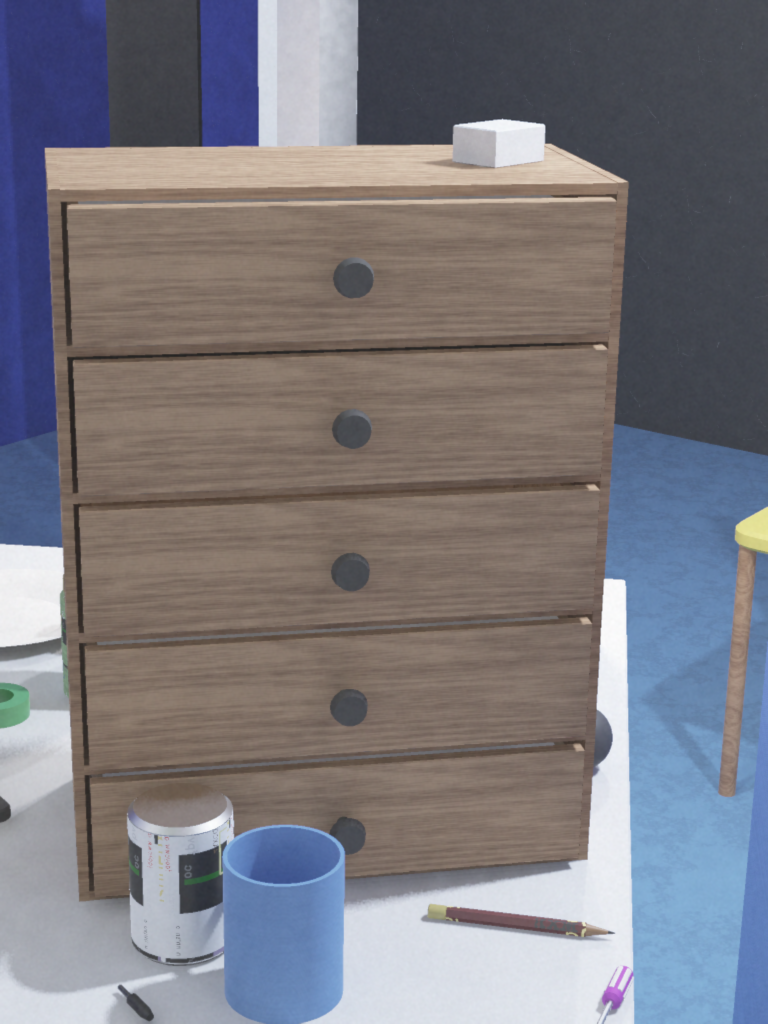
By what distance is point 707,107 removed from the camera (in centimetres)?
460.2

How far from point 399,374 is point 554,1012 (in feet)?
1.48

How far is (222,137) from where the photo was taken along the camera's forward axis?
16.857ft

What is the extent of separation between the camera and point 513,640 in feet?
4.39

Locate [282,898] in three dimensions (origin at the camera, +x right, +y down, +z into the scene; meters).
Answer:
(-0.066, 0.253, 1.180)

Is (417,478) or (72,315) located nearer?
(72,315)

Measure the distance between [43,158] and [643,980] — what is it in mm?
2937

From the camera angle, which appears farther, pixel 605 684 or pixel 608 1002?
pixel 605 684

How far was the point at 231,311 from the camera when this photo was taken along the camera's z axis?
1.22 metres

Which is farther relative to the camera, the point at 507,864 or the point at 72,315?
the point at 507,864

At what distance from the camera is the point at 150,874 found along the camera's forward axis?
4.108 ft

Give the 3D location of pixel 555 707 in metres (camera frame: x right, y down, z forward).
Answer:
(0.129, 0.148, 1.363)

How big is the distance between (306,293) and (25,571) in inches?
32.73

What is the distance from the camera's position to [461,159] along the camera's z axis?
1326 millimetres

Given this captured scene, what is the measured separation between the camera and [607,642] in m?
1.84

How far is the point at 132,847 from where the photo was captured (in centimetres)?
126.0

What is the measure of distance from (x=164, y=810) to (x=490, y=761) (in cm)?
25.7
